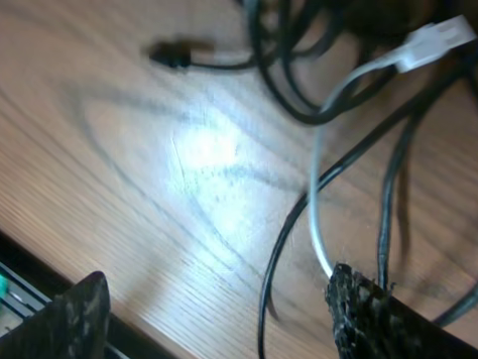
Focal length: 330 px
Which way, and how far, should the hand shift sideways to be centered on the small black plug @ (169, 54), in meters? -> left by 0.024 m
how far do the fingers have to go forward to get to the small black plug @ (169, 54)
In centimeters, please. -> about 12.6 cm
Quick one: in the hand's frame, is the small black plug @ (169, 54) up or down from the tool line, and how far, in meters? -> up by 0.059 m
